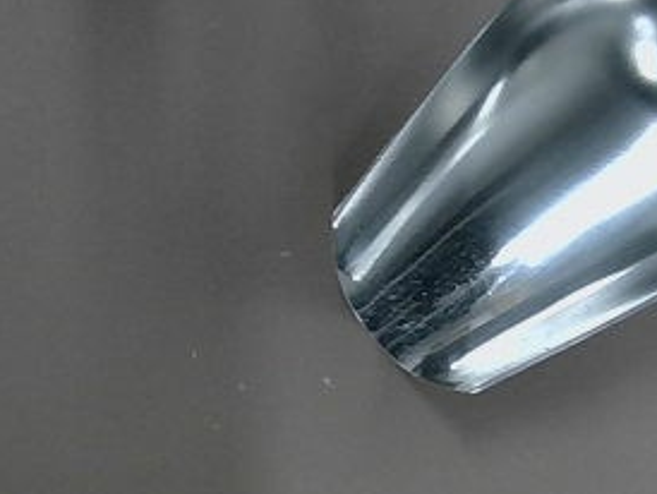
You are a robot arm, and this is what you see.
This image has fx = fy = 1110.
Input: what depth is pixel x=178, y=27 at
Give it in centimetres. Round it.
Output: 37 cm
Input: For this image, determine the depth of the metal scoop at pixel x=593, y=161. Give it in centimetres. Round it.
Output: 33 cm
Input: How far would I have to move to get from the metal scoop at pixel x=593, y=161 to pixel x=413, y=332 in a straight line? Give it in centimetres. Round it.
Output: 7 cm
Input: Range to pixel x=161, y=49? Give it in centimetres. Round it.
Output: 37 cm
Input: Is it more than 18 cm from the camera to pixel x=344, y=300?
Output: Yes
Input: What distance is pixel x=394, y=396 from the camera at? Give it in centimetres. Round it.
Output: 35 cm
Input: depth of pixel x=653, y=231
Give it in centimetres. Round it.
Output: 33 cm
